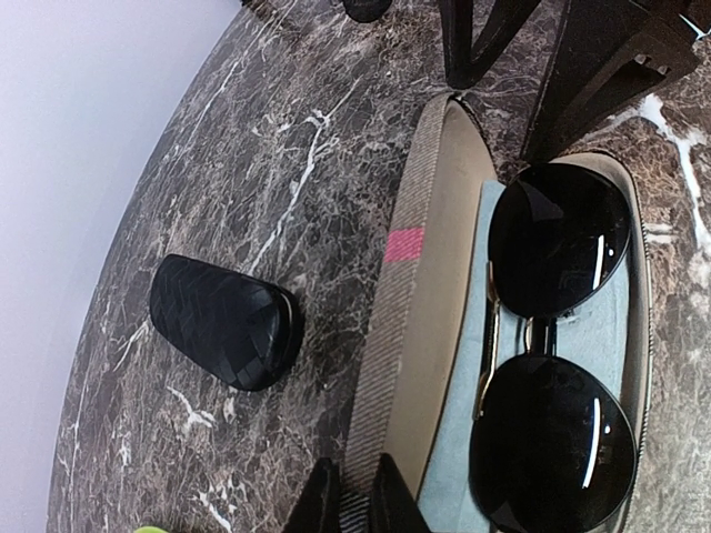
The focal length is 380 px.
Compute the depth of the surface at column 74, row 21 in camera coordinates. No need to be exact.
39 centimeters.
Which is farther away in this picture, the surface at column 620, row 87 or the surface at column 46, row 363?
The surface at column 46, row 363.
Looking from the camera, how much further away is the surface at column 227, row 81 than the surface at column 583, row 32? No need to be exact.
37 centimeters.
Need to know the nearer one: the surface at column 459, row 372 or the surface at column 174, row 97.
The surface at column 459, row 372.
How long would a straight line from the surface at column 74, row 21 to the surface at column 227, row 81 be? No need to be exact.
30 centimeters.
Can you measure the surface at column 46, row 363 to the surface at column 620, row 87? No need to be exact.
65 centimeters.
